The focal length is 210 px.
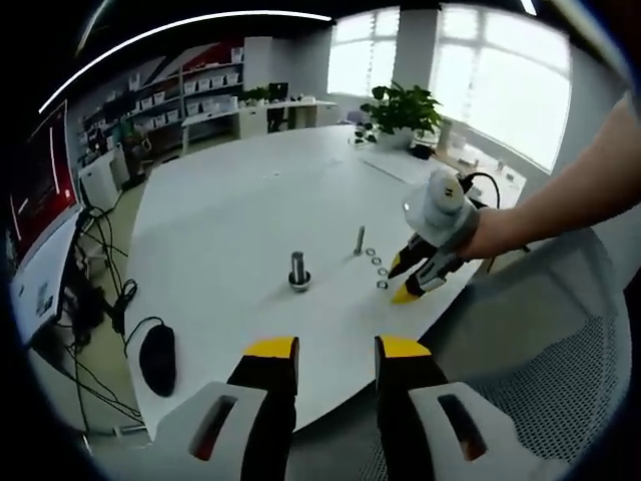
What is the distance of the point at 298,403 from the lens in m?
0.203

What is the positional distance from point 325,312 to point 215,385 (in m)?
0.256

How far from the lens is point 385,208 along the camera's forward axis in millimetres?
527

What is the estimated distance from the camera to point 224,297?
306 mm

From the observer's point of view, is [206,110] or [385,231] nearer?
[385,231]

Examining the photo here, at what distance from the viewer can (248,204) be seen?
0.502m

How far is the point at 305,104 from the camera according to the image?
9.017ft

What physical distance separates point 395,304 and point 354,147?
0.799 m

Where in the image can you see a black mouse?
(156, 358)

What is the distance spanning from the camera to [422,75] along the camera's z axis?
1995 mm

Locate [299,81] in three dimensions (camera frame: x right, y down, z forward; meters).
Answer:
(-0.789, -3.790, 3.860)

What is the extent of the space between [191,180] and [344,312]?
68.9 centimetres

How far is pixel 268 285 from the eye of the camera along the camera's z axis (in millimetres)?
334

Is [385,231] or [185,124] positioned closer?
[385,231]

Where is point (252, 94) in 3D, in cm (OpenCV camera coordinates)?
(-124.1, -228.7, 249.4)

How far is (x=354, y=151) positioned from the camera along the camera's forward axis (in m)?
0.866

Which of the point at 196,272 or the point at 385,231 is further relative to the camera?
the point at 385,231

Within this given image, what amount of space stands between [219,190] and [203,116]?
2.867 metres
